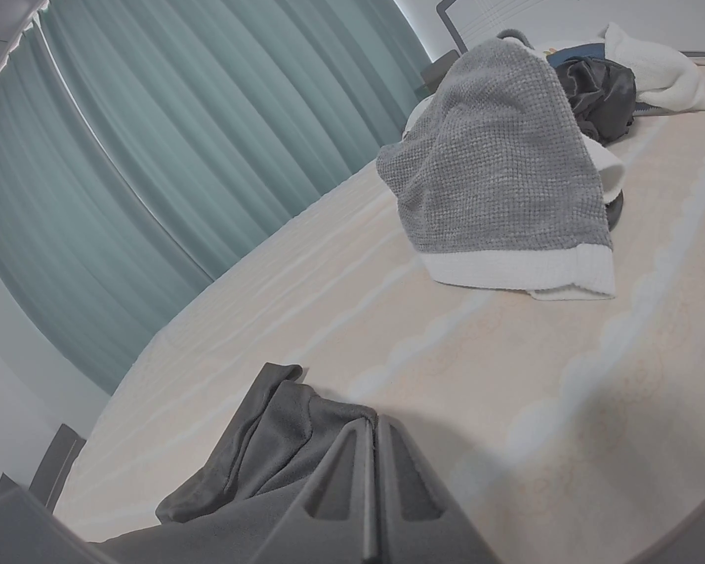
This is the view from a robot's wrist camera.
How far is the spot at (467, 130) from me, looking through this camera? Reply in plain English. The depth is 13.6 cm.
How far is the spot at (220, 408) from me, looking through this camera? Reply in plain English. The depth is 22.0 cm.
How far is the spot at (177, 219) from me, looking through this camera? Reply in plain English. The depth is 125.3 cm.
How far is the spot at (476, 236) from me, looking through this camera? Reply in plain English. The depth is 14.6 cm.
